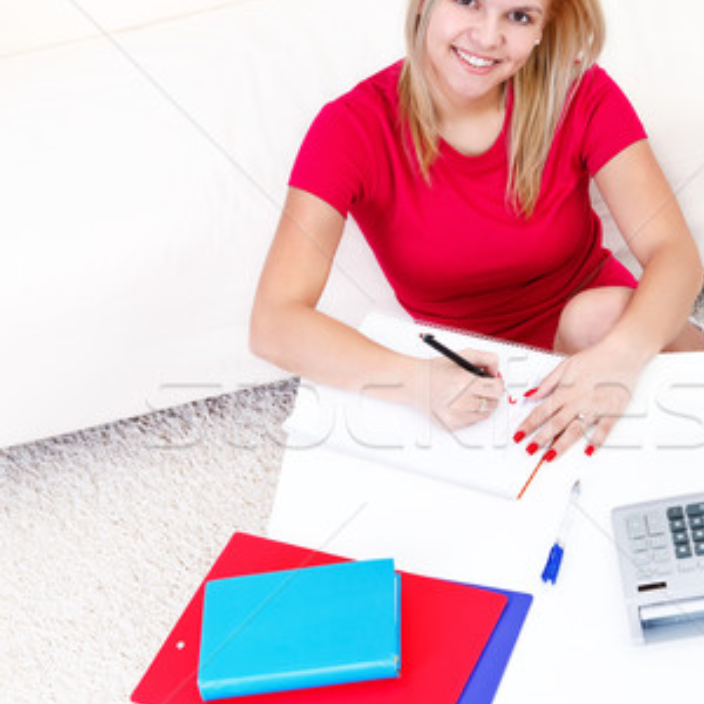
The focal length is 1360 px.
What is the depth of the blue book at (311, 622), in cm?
115.5
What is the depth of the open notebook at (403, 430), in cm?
137.7
